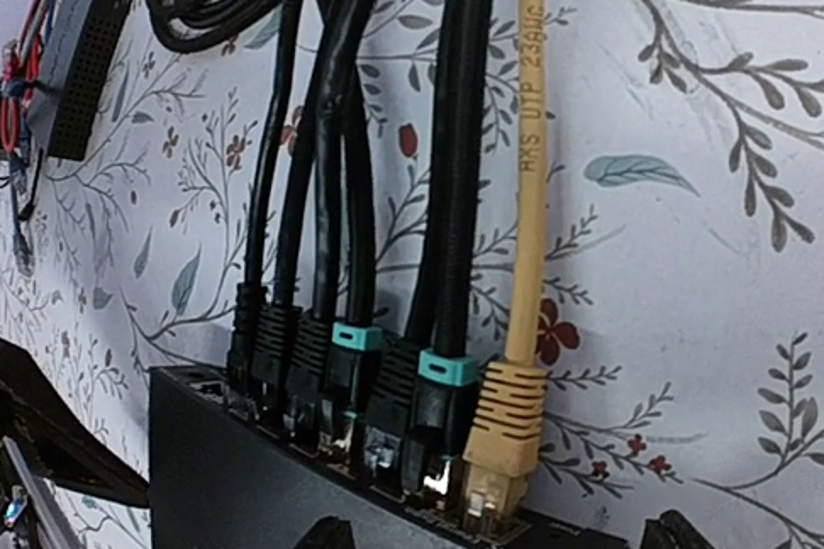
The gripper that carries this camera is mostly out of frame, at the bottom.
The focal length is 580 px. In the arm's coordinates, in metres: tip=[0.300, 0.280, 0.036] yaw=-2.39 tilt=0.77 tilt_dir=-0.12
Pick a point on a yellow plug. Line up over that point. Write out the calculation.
Yellow plug: at (502, 431)
Spot straight below the gripper: (569, 499)
Gap right in the image ≈ -0.007 m
Gap up in the image ≈ 0.017 m
Image right, in the arm's axes = (cos(yaw), sin(yaw)) = (cos(-2.39), sin(-2.39)) = (-0.731, -0.683)
Image up, in the arm's axes = (-sin(yaw), cos(yaw)) = (0.683, -0.731)
Move = gap right × image right + gap up × image up = -0.007 × (-0.731, -0.683) + 0.017 × (0.683, -0.731) = (0.017, -0.008) m
Goal = tip + move = (0.300, 0.280) + (0.017, -0.008) = (0.317, 0.272) m
Length of the move = √(0.017² + (-0.008)²) = 0.019 m
Lined up already (within 0.02 m)? 0.019 < 0.02, so yes
